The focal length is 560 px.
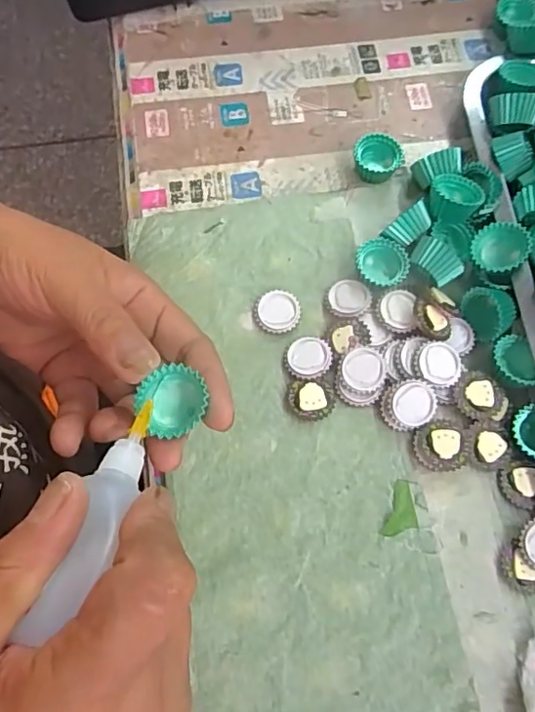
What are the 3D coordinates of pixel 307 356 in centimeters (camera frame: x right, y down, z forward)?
(2.3, 0.0, 33.0)

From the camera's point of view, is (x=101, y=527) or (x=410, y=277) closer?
(x=101, y=527)

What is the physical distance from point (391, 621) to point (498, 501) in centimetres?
8.8

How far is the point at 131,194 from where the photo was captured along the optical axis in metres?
0.377

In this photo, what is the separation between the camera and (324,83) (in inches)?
16.08

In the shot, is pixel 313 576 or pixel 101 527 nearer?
pixel 101 527

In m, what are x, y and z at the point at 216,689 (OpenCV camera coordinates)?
(-0.026, 0.166, 0.278)

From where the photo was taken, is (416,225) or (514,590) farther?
(416,225)

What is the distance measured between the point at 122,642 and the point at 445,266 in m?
0.270

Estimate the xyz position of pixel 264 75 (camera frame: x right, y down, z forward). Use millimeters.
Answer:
(-3, -206, 408)

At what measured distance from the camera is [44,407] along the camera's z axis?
364 millimetres

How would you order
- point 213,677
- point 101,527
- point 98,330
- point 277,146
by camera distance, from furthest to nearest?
point 277,146, point 213,677, point 98,330, point 101,527

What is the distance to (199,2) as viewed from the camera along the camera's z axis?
1.388 ft

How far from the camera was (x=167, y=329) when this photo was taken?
274 millimetres

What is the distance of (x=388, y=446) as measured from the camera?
1.054 ft

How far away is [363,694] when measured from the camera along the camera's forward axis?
0.280m

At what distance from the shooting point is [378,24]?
0.427m

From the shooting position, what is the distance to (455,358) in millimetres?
326

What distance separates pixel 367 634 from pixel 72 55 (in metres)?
1.580

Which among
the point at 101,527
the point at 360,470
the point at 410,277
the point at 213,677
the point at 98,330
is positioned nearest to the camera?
the point at 101,527

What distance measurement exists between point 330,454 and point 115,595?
18.1 cm

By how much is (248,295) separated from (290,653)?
7.95 inches

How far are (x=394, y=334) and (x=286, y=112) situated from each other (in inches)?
7.24
